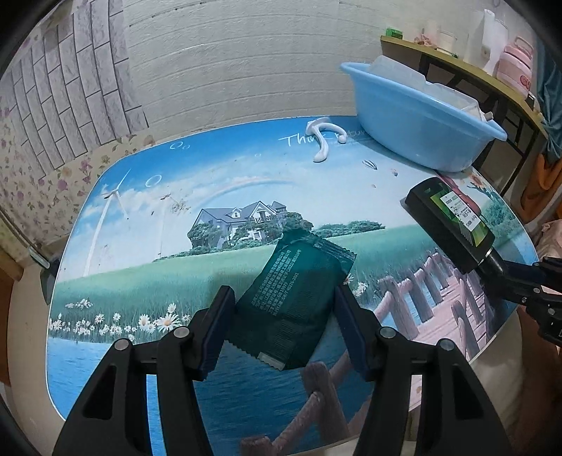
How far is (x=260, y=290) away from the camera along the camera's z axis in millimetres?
121

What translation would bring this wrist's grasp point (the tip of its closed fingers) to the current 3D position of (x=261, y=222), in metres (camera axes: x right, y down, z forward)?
(-0.015, -0.044, 0.031)

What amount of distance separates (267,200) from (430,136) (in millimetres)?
183

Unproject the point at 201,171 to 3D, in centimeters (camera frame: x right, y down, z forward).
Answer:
(-8.5, -6.6, 20.9)

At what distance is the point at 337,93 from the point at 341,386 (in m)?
0.874

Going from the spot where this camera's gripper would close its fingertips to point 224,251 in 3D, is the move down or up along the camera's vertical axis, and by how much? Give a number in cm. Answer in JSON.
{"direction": "up", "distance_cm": 2.3}

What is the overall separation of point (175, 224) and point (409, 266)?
18.5 centimetres

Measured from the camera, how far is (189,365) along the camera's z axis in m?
0.061

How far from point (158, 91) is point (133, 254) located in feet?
2.148

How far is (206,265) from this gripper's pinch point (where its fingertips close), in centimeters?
5.4

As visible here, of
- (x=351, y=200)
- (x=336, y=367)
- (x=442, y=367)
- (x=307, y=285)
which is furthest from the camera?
(x=351, y=200)

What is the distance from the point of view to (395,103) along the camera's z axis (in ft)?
0.537

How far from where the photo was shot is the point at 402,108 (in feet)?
0.533

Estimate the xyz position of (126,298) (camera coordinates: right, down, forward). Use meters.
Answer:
(-0.112, 0.046, 0.122)

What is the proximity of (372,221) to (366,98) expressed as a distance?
0.154m

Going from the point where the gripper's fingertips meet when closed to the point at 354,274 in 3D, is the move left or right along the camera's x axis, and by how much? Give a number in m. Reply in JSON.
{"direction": "right", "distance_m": 0.047}

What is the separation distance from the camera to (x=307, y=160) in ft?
0.704

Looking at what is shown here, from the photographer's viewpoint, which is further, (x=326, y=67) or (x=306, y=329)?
(x=326, y=67)

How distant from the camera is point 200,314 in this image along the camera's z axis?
0.288 ft

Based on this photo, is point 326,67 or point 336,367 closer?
point 336,367

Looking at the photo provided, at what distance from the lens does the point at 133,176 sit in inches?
8.54

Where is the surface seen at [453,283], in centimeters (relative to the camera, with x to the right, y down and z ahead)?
(13.1, 3.8, 12.3)

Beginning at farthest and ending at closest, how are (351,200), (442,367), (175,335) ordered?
1. (351,200)
2. (175,335)
3. (442,367)

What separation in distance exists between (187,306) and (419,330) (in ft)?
0.486

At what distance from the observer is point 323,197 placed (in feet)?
0.587

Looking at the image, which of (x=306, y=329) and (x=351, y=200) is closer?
(x=306, y=329)

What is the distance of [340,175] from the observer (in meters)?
0.198
